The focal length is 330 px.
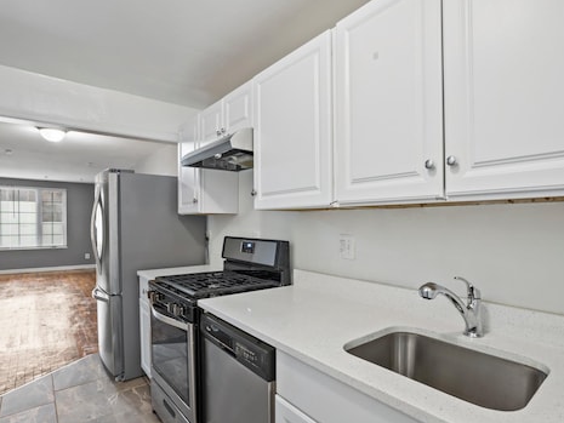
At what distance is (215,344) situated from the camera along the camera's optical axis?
60.8 inches

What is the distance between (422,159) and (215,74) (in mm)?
1892

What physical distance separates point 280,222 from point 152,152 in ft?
12.7

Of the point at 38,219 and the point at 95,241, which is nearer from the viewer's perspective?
the point at 95,241

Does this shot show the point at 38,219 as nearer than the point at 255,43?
No

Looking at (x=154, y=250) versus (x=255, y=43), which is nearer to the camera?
(x=255, y=43)

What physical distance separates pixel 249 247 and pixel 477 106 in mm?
1711

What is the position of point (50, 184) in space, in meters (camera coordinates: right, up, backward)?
(-5.69, 0.63, -8.90)

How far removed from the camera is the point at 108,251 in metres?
2.83

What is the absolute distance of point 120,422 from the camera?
220cm

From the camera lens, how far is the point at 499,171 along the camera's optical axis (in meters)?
0.87

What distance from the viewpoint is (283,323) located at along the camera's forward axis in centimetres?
131

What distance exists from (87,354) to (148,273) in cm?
135

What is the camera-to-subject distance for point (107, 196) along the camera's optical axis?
283 centimetres

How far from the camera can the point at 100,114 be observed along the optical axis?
2.78m

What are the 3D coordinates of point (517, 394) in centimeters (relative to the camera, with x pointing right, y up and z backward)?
(72, -56, -94)

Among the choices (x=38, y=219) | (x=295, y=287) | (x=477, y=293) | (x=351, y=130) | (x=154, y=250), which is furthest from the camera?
(x=38, y=219)

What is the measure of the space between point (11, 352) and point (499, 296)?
4.26 metres

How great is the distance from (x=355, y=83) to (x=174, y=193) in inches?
86.6

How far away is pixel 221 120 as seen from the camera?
7.37ft

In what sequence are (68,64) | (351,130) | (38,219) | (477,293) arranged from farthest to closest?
(38,219), (68,64), (351,130), (477,293)

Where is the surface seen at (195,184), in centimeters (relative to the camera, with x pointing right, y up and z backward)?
(-65, 20, -267)

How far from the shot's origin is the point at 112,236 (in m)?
2.80
